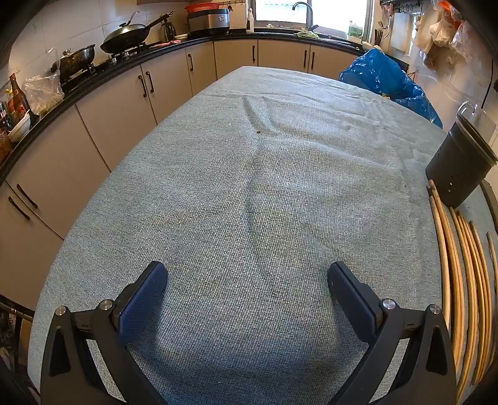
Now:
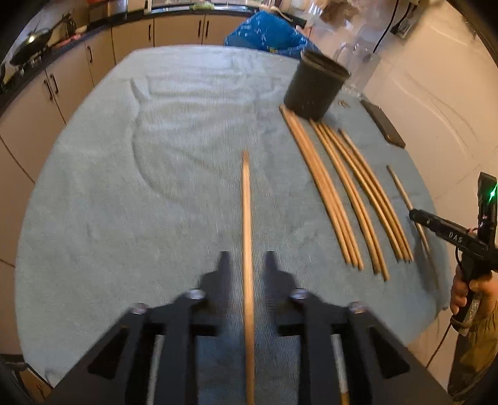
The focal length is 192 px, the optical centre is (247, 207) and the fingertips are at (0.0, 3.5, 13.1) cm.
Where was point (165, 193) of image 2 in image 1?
[295, 317]
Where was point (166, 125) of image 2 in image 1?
[302, 184]
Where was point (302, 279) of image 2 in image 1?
out of view
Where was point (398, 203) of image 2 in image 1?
out of view
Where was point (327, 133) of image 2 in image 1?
[464, 230]
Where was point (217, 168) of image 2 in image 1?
[370, 281]
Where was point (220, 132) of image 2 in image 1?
[373, 219]
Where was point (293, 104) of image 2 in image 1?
[438, 184]
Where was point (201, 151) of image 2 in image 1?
[352, 247]
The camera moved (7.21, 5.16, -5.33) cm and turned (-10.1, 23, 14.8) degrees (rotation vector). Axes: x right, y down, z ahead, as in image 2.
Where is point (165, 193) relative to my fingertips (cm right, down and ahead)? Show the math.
Same point in image 1: (295, 317)
Lens distortion: too large to triangulate
Estimated depth: about 16.1 cm
Right of the camera: about -7.4 cm
Down from the camera: about -1.3 cm
Offset = (right, down, depth) - fingertips = (-7.4, -1.3, 16.1) - (0.0, 3.5, 13.1) = (-7.4, -4.8, 3.0) cm
Between the fingers? no
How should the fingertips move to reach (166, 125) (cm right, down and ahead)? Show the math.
Same point in image 1: (302, 184)
Lens distortion: too large to triangulate
Estimated depth: about 20.1 cm
Right of the camera: about -9.8 cm
Down from the camera: about -9.9 cm
Offset = (right, down, depth) - fingertips = (-9.8, -9.9, 20.1) - (0.0, 3.5, 13.1) = (-9.8, -13.4, 7.0) cm
Between the fingers? no
